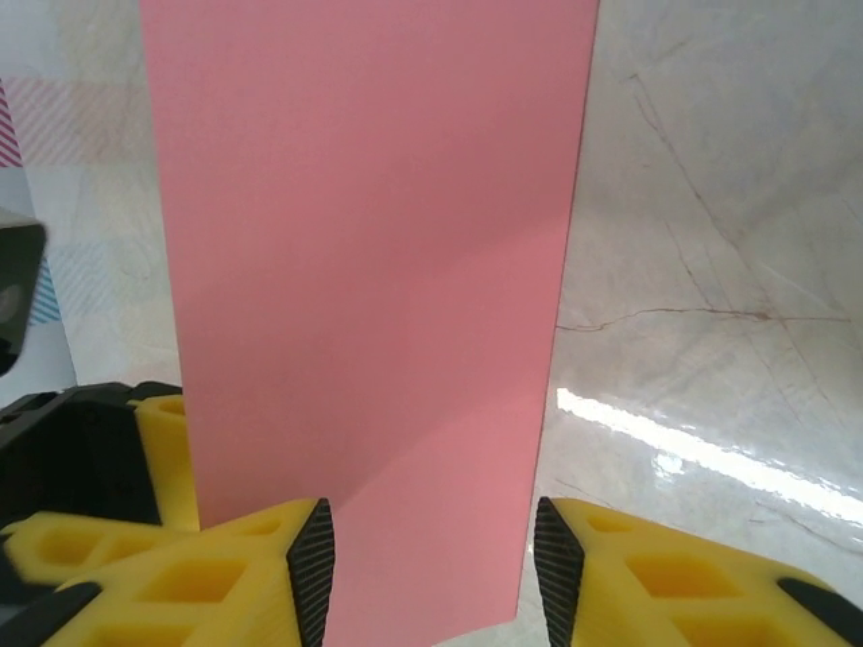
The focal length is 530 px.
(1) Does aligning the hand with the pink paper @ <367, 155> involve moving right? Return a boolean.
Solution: false
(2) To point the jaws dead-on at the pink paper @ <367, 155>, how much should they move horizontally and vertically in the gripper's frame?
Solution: 1.4 centimetres left and 5.6 centimetres up
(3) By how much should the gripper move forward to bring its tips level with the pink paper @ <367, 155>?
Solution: 4.6 centimetres
